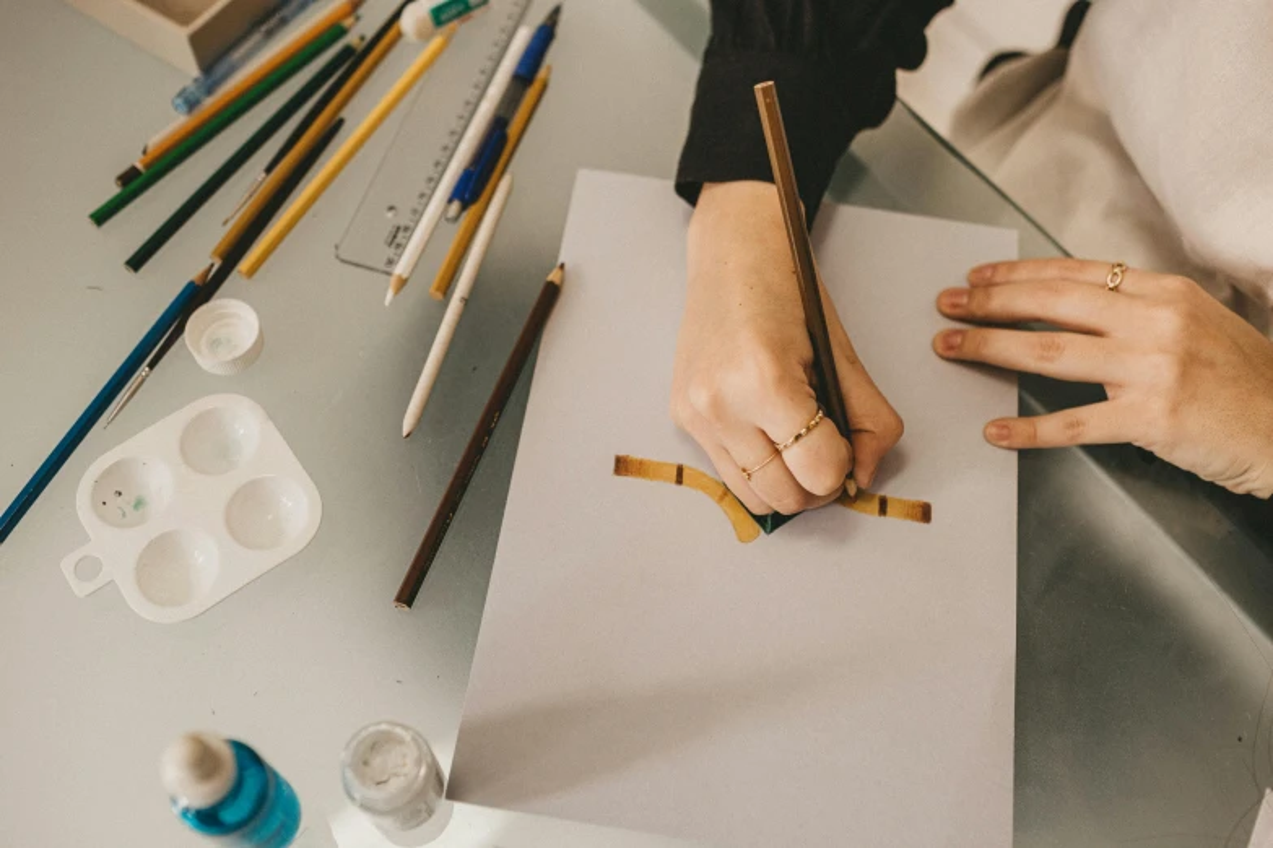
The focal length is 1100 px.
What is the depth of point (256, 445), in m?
0.477
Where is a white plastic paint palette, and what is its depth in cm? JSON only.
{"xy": [192, 509], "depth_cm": 45.9}
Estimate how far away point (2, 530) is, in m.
0.451
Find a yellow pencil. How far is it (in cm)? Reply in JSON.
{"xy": [343, 155], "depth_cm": 52.7}
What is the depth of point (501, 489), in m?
0.475
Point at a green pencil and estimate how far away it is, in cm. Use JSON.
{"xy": [215, 127], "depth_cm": 52.9}
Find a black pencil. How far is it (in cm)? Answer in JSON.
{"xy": [478, 441], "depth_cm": 47.3}
